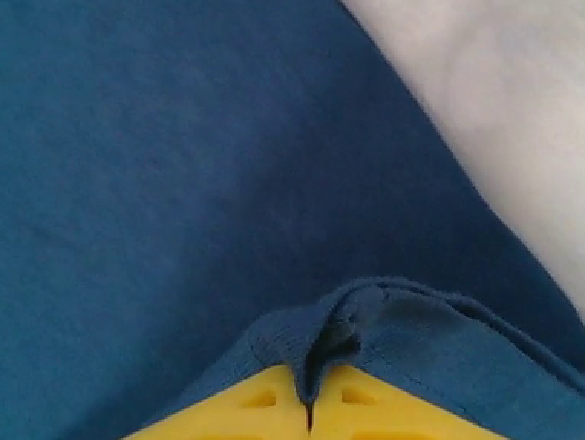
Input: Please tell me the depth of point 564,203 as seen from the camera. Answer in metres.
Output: 0.131m.
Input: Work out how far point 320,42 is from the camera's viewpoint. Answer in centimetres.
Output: 14.0cm.
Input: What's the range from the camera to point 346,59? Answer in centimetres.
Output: 13.9cm.
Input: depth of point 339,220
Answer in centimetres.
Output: 15.1cm.
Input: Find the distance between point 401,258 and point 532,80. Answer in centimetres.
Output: 5.1cm.
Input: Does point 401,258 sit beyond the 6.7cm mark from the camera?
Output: Yes.
